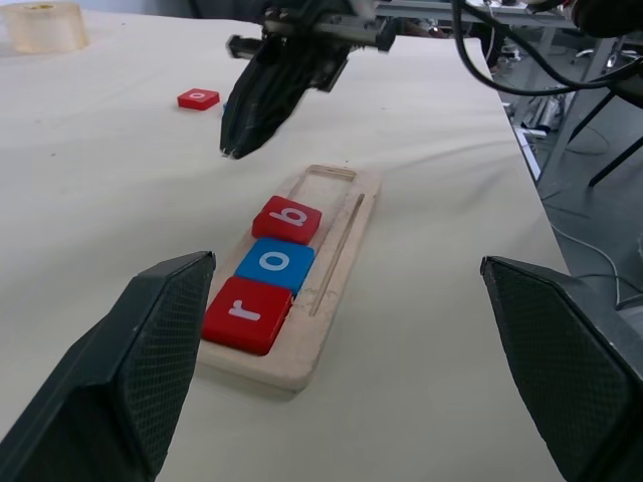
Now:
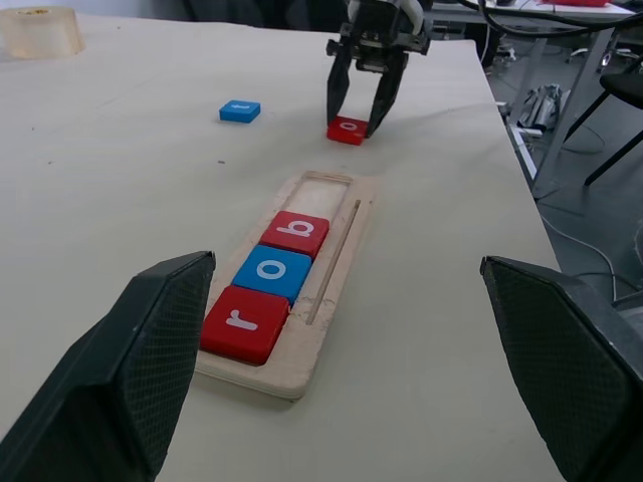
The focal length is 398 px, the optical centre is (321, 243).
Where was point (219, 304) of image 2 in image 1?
[222, 295]
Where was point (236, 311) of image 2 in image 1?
[239, 302]
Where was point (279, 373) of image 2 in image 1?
[282, 363]
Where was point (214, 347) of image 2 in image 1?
[217, 338]
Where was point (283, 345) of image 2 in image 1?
[286, 336]
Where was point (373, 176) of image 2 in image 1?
[377, 171]
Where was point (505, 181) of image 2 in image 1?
[510, 177]
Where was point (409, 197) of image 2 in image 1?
[413, 192]
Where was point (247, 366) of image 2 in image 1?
[250, 356]
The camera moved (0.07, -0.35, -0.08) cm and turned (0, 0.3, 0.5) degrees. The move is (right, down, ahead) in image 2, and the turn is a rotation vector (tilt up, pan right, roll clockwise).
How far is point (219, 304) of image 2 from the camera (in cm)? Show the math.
In image 1: (222, 295)
Lens distortion: small
Corrected for the turn = (222, 295) rotated by (0, -0.3, -0.5) degrees = (220, 296)
Shift in y = 296 - 304 = -8 px, too small to triangulate
Estimated depth: about 16.1 cm
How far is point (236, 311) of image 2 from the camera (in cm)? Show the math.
In image 1: (239, 302)
Lens distortion: small
Corrected for the turn = (239, 302) rotated by (0, -0.3, -0.5) degrees = (237, 303)
Shift in y = 303 - 311 = -8 px, too small to triangulate
Estimated depth: about 15.9 cm
